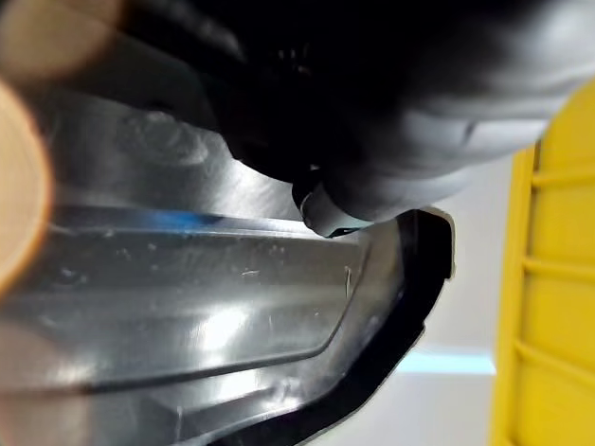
Question: Give the depth of the spot at 92,395 relative to the camera.
1) 2.7 cm
2) 5.5 cm
3) 1.4 cm
4) 11.2 cm
Answer: 4)

Question: Along the viewing direction, how far away is the spot at 328,205?
1) 17.6 cm
2) 10.0 cm
3) 3.2 cm
4) 5.7 cm
Answer: 2)

Question: How far apart, point to point, are the spot at 155,61 and the spot at 10,336?
1) 19.7 cm
2) 5.8 cm
3) 36.2 cm
4) 10.7 cm
Answer: 4)

Question: What's the distance to the spot at 155,61 from the camera position?
1) 10.2 cm
2) 18.7 cm
Answer: 1)

